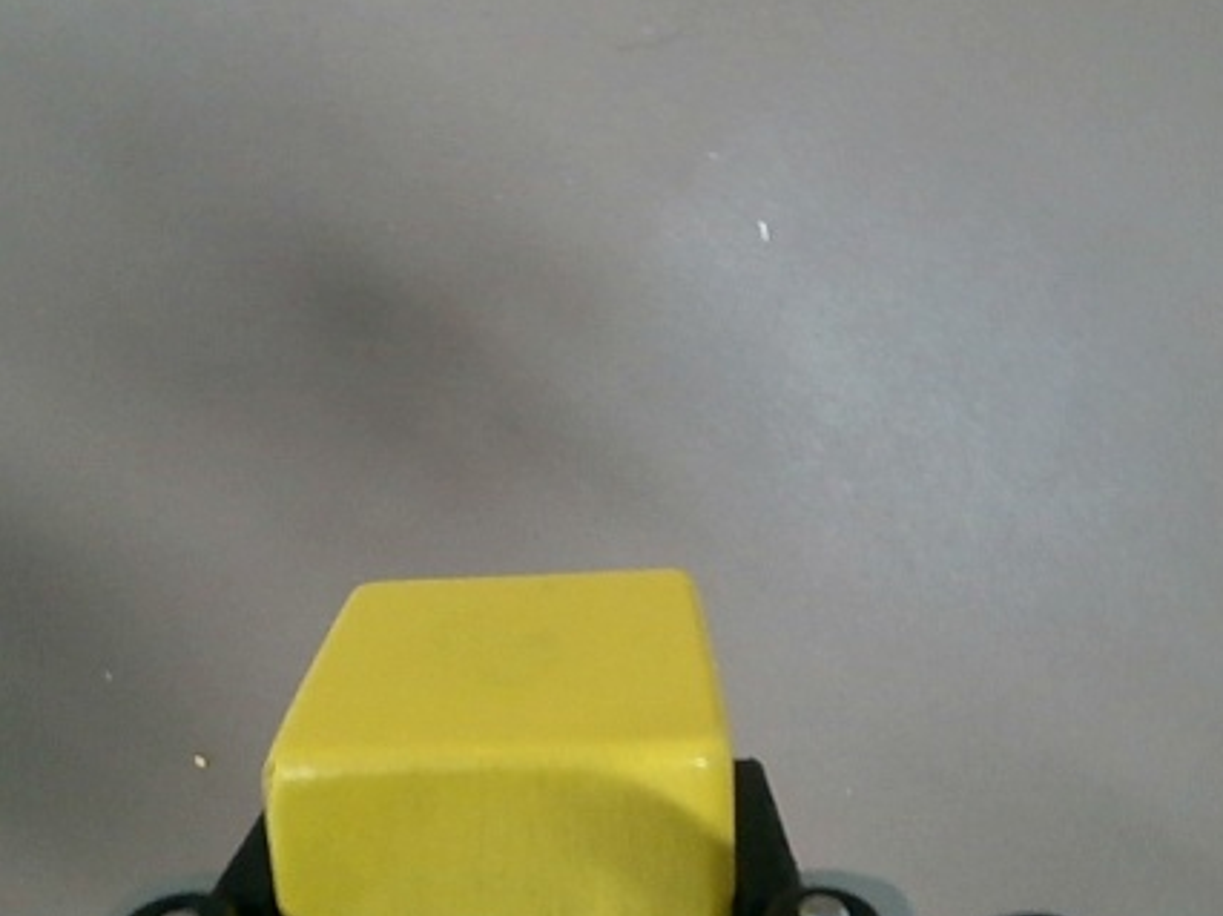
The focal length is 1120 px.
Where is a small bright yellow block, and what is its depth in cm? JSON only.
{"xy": [500, 768], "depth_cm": 11.6}
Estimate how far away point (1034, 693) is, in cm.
38.1
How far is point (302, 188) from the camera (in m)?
0.377
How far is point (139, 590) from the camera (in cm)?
39.3
